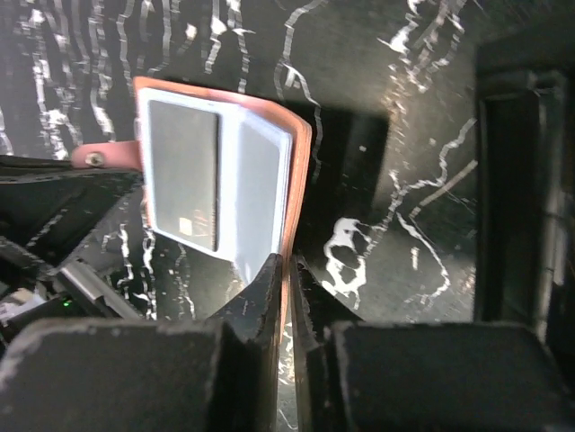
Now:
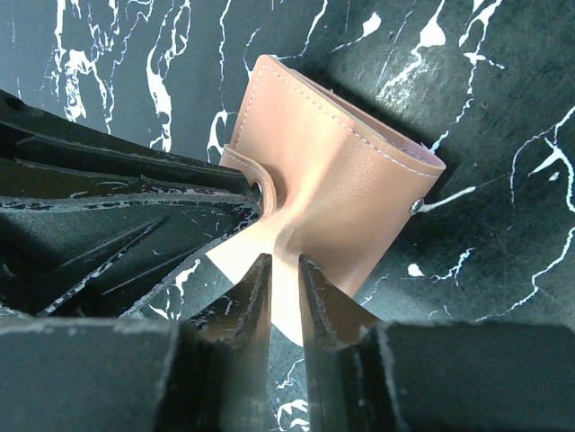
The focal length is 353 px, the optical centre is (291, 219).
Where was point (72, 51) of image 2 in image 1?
[50, 111]
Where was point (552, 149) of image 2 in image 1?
[293, 70]
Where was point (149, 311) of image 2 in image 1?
[136, 300]
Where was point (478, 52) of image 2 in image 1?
[243, 29]
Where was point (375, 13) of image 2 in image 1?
[193, 26]
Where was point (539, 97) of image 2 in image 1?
[276, 43]
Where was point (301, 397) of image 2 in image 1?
hidden
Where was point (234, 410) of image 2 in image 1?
on the gripper
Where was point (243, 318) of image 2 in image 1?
on the gripper
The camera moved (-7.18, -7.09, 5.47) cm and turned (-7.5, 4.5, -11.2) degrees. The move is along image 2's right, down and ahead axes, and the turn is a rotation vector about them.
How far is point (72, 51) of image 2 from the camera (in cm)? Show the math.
Match in image 1: (50, 111)
Lens distortion: small
Corrected for the turn = (50, 111) rotated by (7.5, -4.5, 11.2) degrees = (24, -5)
Shift in y = -5 − 51 = -56 px
Pixels from centre = -5 − 219 = -224 px
Depth = (focal length × move down − pixels from centre × move ahead) ÷ shift = (353 × (-7.09) − (-224) × 5.47) ÷ (-56) = (-2502.77 − (-1225.28)) ÷ (-56) = -1277.49 ÷ (-56) = 22.8 cm
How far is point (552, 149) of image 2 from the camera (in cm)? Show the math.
Match in image 1: (293, 70)
Lens distortion: small
Corrected for the turn = (293, 70) rotated by (7.5, -4.5, 11.2) degrees = (300, 13)
Shift in x = 300 − 552 = -252 px
Pixels from centre = 300 − 291 = 9 px
Depth = (focal length × move right − pixels from centre × move ahead) ÷ shift = (353 × (-7.18) − 9 × 5.47) ÷ (-252) = (-2534.54 − 49.23) ÷ (-252) = -2583.77 ÷ (-252) = 10.3 cm
